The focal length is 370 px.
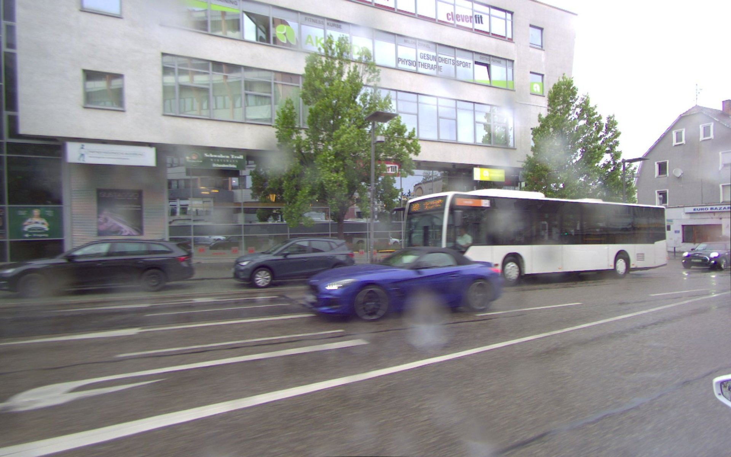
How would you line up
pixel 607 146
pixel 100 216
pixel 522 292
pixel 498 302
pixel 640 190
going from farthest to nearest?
pixel 640 190 → pixel 607 146 → pixel 100 216 → pixel 522 292 → pixel 498 302

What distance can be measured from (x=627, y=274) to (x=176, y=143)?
2159 cm

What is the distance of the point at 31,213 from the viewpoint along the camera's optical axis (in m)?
17.7

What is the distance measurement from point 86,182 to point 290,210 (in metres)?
10.2

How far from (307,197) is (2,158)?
46.4 feet

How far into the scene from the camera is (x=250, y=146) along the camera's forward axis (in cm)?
2034

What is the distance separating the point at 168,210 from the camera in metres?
20.4

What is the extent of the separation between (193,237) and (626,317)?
2024 centimetres

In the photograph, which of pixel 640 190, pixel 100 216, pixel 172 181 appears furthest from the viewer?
pixel 640 190

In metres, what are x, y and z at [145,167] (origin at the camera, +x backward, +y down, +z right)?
(-19.74, -3.23, -11.75)

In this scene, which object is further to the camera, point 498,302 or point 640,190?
point 640,190

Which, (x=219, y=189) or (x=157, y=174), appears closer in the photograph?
(x=157, y=174)

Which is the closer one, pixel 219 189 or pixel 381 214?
pixel 381 214

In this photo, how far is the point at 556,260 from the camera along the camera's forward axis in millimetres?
13047

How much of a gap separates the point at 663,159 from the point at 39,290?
48.8 metres

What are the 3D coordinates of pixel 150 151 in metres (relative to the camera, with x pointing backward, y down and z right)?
(-18.52, -3.81, -10.73)

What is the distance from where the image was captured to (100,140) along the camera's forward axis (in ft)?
57.8

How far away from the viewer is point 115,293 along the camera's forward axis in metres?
9.99

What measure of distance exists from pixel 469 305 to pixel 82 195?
1971 centimetres

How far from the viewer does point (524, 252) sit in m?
12.5

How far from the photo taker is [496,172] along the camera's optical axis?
28.1m

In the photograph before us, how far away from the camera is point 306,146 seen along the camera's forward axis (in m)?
18.4

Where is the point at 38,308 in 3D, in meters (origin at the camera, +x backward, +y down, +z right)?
(-9.71, 1.93, -8.55)
